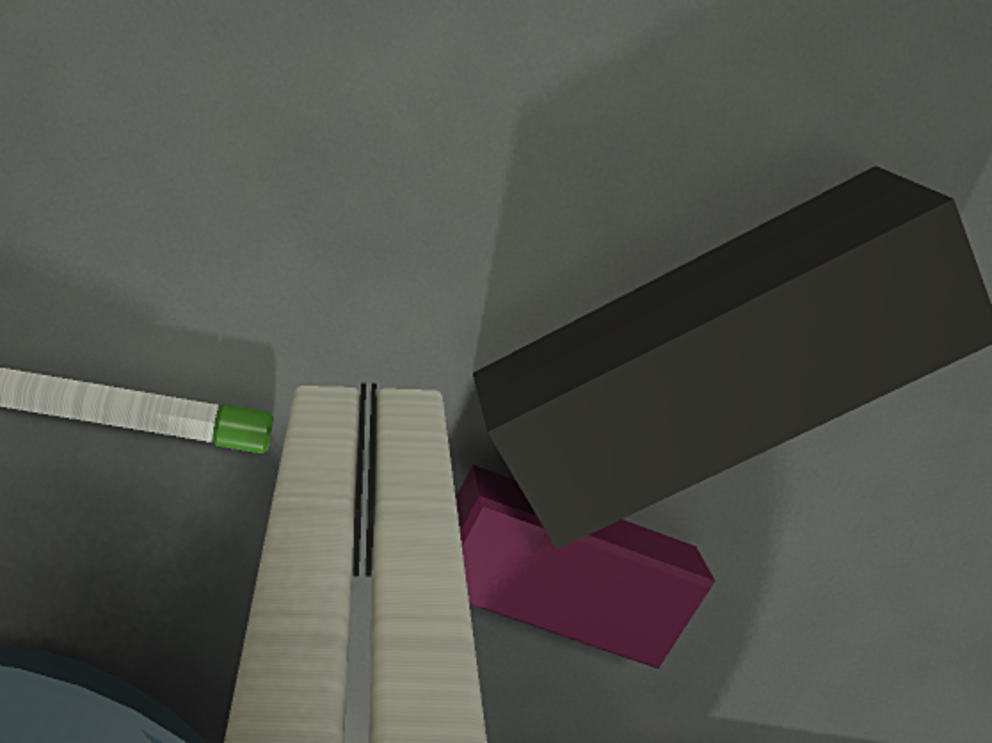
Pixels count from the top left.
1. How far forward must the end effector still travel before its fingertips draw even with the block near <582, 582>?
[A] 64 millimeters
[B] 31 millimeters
B
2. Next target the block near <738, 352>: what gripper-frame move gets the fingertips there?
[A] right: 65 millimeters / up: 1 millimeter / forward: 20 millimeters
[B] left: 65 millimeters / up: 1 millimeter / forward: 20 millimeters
A
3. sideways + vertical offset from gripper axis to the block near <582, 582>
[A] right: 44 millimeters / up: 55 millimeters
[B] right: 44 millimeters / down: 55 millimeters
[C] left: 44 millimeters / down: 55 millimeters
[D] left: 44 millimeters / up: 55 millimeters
B
